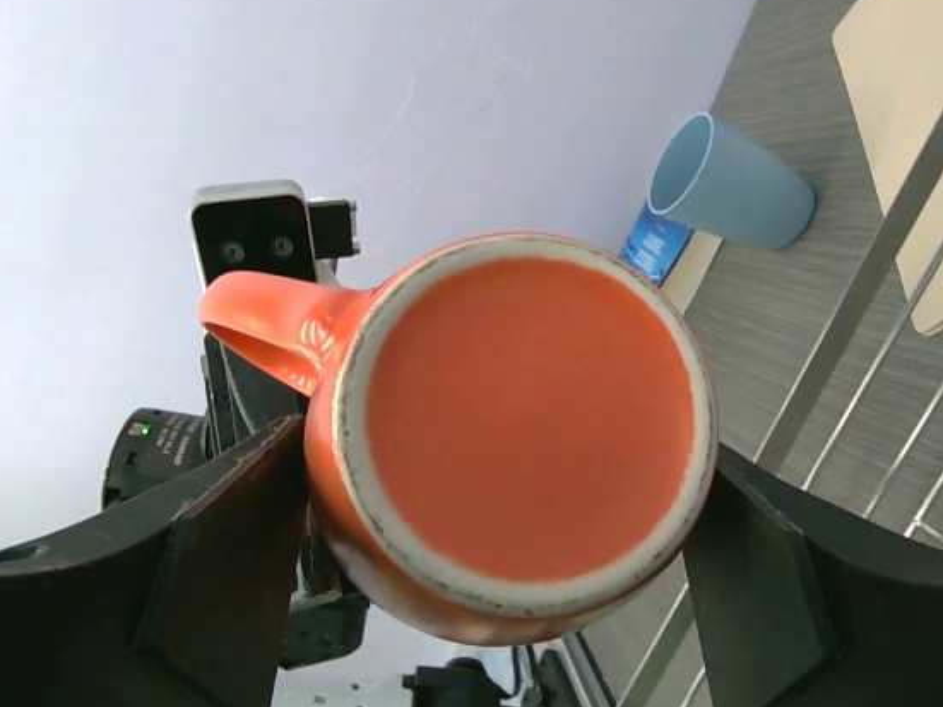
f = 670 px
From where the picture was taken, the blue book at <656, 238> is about 0.651m away.
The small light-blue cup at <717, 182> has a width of 0.067m.
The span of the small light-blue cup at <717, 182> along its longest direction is 0.118m.
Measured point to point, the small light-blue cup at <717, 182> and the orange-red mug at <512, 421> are 0.406m apart.
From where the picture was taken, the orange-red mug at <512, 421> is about 0.095m away.
